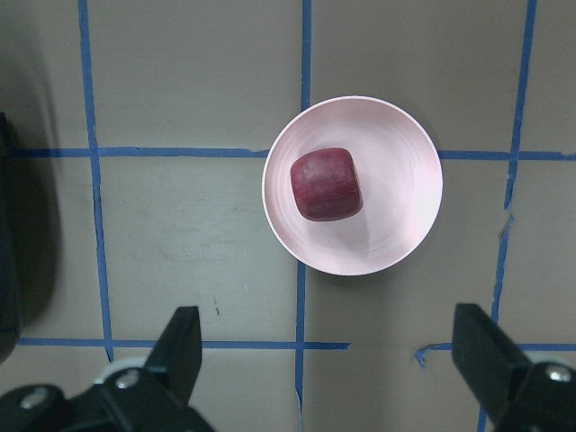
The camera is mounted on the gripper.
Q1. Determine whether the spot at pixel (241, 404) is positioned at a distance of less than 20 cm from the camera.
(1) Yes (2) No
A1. (2) No

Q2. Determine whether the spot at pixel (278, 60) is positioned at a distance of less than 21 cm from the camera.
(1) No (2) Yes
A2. (1) No

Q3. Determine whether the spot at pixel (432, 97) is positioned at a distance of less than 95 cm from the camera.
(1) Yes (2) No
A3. (1) Yes

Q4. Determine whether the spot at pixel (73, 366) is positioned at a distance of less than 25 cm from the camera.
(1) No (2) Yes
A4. (1) No

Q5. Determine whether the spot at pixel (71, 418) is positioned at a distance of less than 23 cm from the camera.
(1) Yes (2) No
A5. (1) Yes

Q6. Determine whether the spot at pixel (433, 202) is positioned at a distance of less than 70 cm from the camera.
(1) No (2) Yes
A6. (2) Yes

